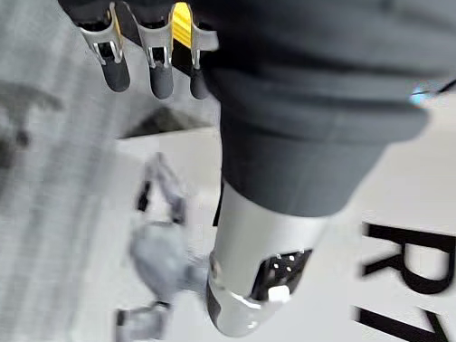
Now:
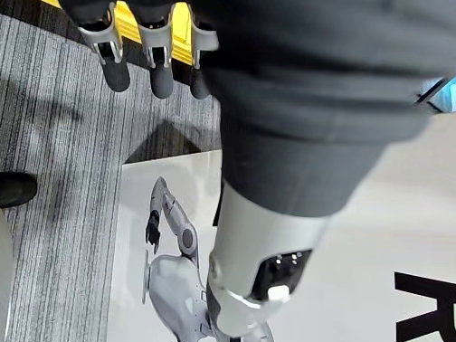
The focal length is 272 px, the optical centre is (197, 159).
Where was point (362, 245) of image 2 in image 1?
hidden
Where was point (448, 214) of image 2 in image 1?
[417, 173]
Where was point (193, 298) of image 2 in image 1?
[176, 258]
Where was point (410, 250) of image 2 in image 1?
[382, 204]
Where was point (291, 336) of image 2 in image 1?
hidden
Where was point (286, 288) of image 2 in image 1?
on the gripper
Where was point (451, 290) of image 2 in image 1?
[413, 236]
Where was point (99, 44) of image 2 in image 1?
on the gripper
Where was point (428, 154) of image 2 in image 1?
hidden
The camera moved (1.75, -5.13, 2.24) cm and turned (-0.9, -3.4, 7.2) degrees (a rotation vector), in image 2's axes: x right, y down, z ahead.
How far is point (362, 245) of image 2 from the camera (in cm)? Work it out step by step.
Match in image 1: hidden, so can't triangulate
Depth ≈ 21.9 cm
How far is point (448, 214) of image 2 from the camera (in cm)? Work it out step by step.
Match in image 1: (417, 173)
Lens distortion: small
With the camera's turn undone = (417, 173) rotated by (0.9, 3.4, -7.2) degrees = (445, 139)
Parallax in y = 139 - 214 = -75 px
Pixels from centre = 139 - 159 = -20 px
Depth = (focal length × move down - pixels from centre × move ahead) / parallax = (272 × (-5.13) - (-20) × 2.24) / (-75) = (-1395.36 - (-44.8)) / (-75) = -1350.56 / (-75) = 18.0 cm
